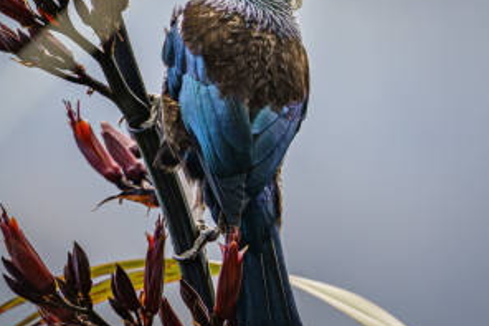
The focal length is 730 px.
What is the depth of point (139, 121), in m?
0.387
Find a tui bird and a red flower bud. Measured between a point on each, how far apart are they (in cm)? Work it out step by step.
Tui bird: pixel (245, 119), depth: about 44.3 cm
Red flower bud: pixel (93, 146), depth: about 43.7 cm
Offset across the image: about 9.2 cm
Depth offset = 44.3 - 43.7 = 0.6 cm
Total distance = sqrt(offset across the image^2 + depth offset^2) = sqrt(9.2^2 + 0.6^2) = 9.2 cm
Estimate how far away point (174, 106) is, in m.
0.464
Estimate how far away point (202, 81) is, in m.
0.459
